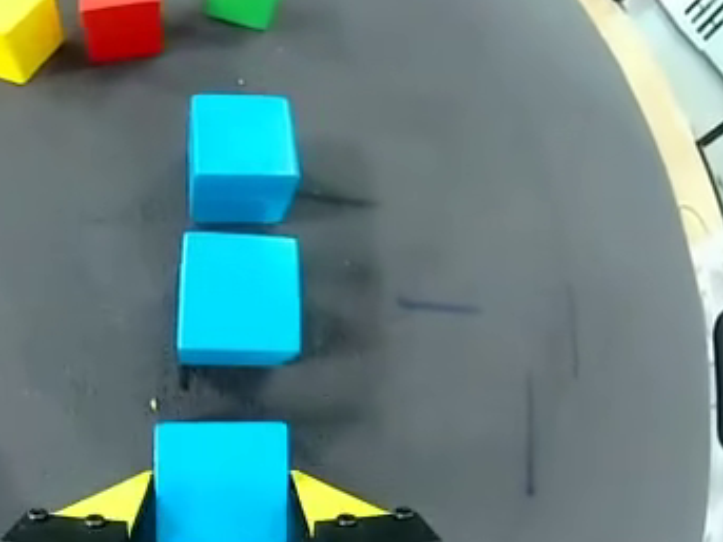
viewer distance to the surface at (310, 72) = 0.178 meters.
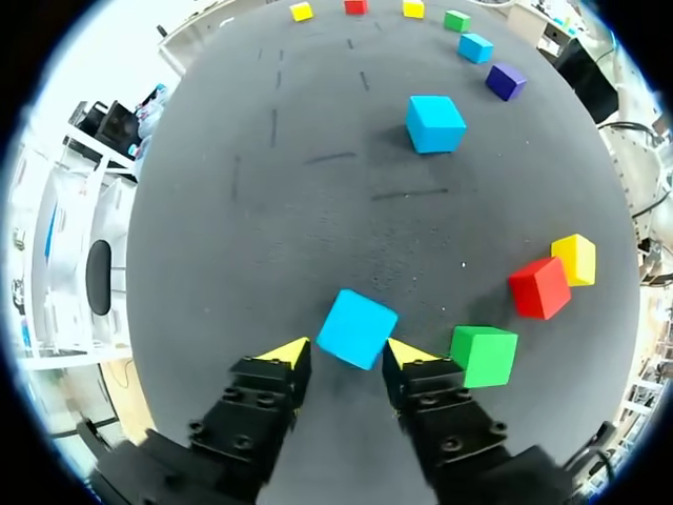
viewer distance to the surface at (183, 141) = 0.174 meters.
